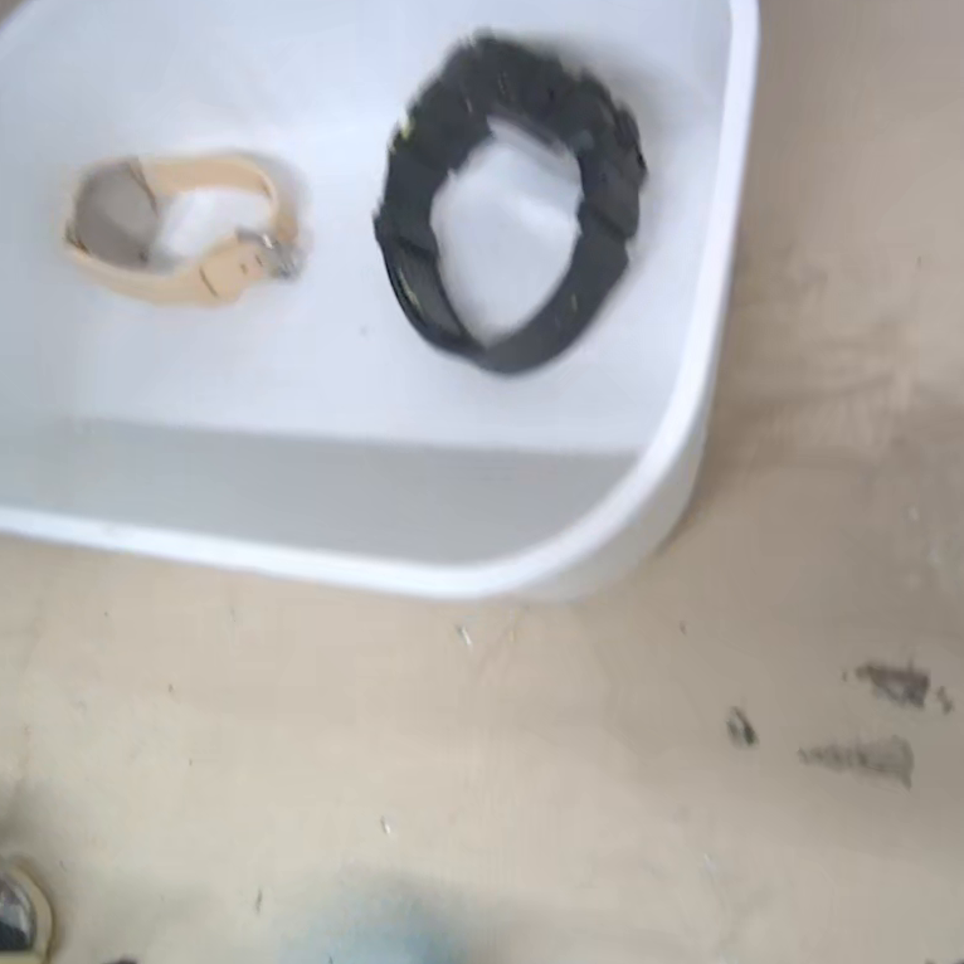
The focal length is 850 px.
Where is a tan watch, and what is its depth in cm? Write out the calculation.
Position in the image: (251, 258)
Endpoints: (63, 230), (297, 230)
Span in pixels = 297 - 63 = 234 px
Actual span ≈ 7.9 cm
Distance = focal length × actual span / span in pixels = 850 × 7.9 / 234 = 28.7 cm
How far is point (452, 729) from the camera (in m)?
0.24
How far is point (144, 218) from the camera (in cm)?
30.6
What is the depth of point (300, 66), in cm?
27.4
